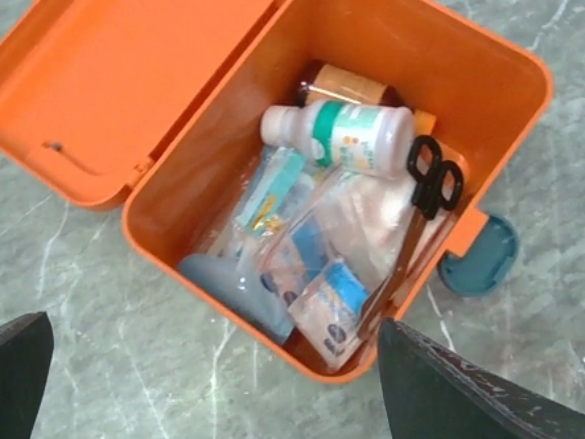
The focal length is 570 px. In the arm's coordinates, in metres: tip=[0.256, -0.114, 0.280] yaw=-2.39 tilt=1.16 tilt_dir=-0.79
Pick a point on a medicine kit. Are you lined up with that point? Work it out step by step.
Medicine kit: at (206, 192)
Where the gripper would land if lowered vertically: (255, 387)
Offset right in the image ~ -0.032 m
Offset up in the image ~ 0.131 m
Image right, in the arm's axes = (cos(yaw), sin(yaw)) = (cos(-2.39), sin(-2.39)) = (-0.731, -0.683)
Image up, in the arm's axes = (-sin(yaw), cos(yaw)) = (0.683, -0.731)
Move = offset right * image right + offset up * image up = -0.032 * (-0.731, -0.683) + 0.131 * (0.683, -0.731) = (0.113, -0.074) m
Target = tip + move = (0.256, -0.114) + (0.113, -0.074) = (0.369, -0.188) m
Length of the move = sqrt(0.113**2 + (-0.074)**2) = 0.135 m
Lined up (within 0.02 m)? 0.135 >= 0.02, so no
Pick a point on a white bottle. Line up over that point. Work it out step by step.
White bottle: at (345, 138)
Where the gripper would land if lowered vertically: (255, 387)
Offset right in the image ~ 0.061 m
Offset up in the image ~ 0.151 m
Image right, in the arm's axes = (cos(yaw), sin(yaw)) = (cos(-2.39), sin(-2.39)) = (-0.731, -0.683)
Image up, in the arm's axes = (-sin(yaw), cos(yaw)) = (0.683, -0.731)
Move = offset right * image right + offset up * image up = 0.061 * (-0.731, -0.683) + 0.151 * (0.683, -0.731) = (0.059, -0.152) m
Target = tip + move = (0.256, -0.114) + (0.059, -0.152) = (0.315, -0.266) m
Length of the move = sqrt(0.059**2 + (-0.152)**2) = 0.163 m
Lined up before moving (within 0.02 m)? 0.163 >= 0.02, so no
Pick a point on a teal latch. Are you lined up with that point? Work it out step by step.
Teal latch: at (477, 255)
Where the gripper would land if lowered vertically: (255, 387)
Offset right in the image ~ 0.127 m
Offset up in the image ~ 0.064 m
Image right, in the arm's axes = (cos(yaw), sin(yaw)) = (cos(-2.39), sin(-2.39)) = (-0.731, -0.683)
Image up, in the arm's axes = (-sin(yaw), cos(yaw)) = (0.683, -0.731)
Move = offset right * image right + offset up * image up = 0.127 * (-0.731, -0.683) + 0.064 * (0.683, -0.731) = (-0.049, -0.134) m
Target = tip + move = (0.256, -0.114) + (-0.049, -0.134) = (0.207, -0.248) m
Length of the move = sqrt((-0.049)**2 + (-0.134)**2) = 0.143 m
Lined up (within 0.02 m)? 0.143 >= 0.02, so no
